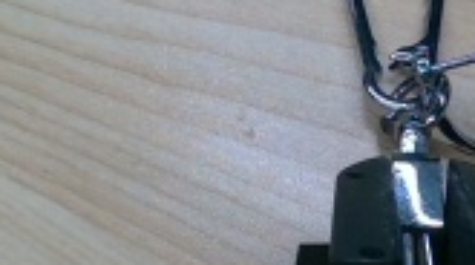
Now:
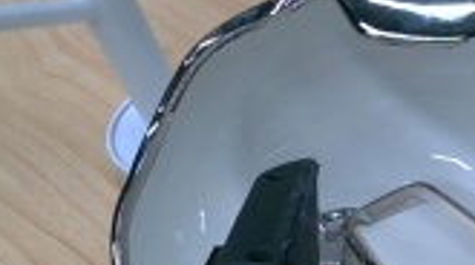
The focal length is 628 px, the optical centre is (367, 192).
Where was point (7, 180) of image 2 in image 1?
out of view
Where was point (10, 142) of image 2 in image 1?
out of view
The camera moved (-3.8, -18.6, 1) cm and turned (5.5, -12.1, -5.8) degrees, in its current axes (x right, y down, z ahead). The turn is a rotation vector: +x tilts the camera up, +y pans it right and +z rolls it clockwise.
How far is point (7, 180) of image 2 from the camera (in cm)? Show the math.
Same point in image 1: out of view, so can't triangulate
Depth by eye ≈ 28.3 cm
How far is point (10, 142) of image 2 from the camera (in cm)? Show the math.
Same point in image 1: out of view, so can't triangulate
Depth by eye ≈ 29.6 cm
